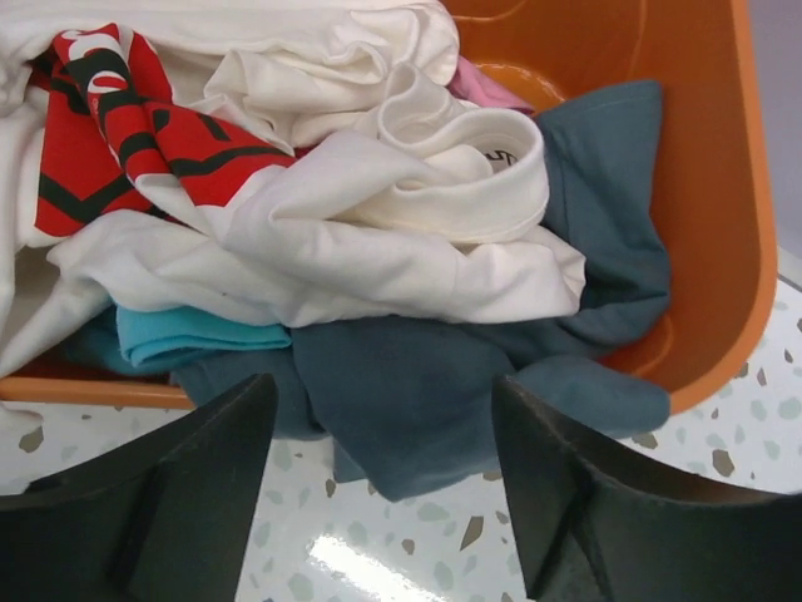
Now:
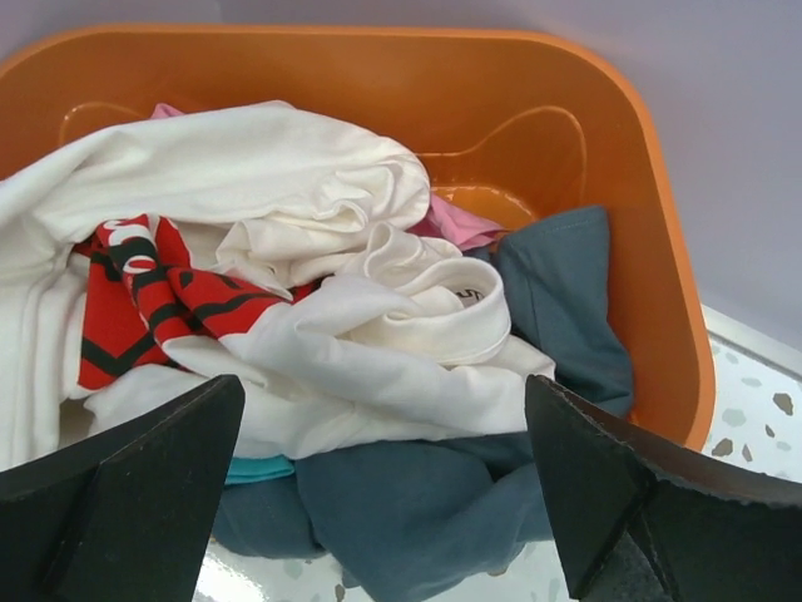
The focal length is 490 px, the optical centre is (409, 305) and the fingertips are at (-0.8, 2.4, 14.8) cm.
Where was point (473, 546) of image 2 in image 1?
[487, 436]
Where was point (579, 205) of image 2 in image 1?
[628, 81]
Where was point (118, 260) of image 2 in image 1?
[81, 79]
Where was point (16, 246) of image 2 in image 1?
out of view
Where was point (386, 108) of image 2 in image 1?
out of view
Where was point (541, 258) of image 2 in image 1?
[580, 139]
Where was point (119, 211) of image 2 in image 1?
[82, 20]
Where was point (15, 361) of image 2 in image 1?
out of view
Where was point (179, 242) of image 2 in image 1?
[159, 70]
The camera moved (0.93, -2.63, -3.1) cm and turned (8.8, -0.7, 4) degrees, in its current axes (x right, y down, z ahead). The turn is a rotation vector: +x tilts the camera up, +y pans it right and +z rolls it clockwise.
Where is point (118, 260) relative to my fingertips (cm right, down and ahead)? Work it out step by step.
Match in image 1: (81, 79)
Lens distortion: small
With the camera's turn undone = (81, 79) rotated by (-8.8, 0.7, -4) degrees = (95, 187)
Shift in y = 187 - 260 = -73 px
Pixels from centre = 187 - 305 = -118 px
Depth = (focal length * move down - pixels from centre * move ahead) / shift = (490 * (-2.63) - (-118) * (-3.1)) / (-73) = (-1288.7 - 365.8) / (-73) = -1654.5 / (-73) = 22.7 cm
Right of the camera = (x - centre x) * depth / focal length = (118 - 409) * 22.7 / 490 = -13.5 cm
Down from the camera = (y - centre y) * depth / focal length = (260 - 305) * 22.7 / 490 = -2.1 cm
Offset = (right, down, depth) - fingertips = (-13.5, -2.1, 22.7) - (-0.8, 2.4, 14.8) = (-12.7, -4.5, 7.9) cm
Is that point where the fingertips would close? no
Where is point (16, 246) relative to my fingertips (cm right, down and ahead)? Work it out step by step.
Match in image 1: out of view, so can't triangulate
Estimated depth ≈ 24.3 cm
Right of the camera ≈ -19.8 cm
Down from the camera ≈ -2.9 cm
Offset = (right, down, depth) - fingertips = (-19.8, -2.9, 24.3) - (-0.8, 2.4, 14.8) = (-19.0, -5.3, 9.5) cm
Is that point where the fingertips would close? no
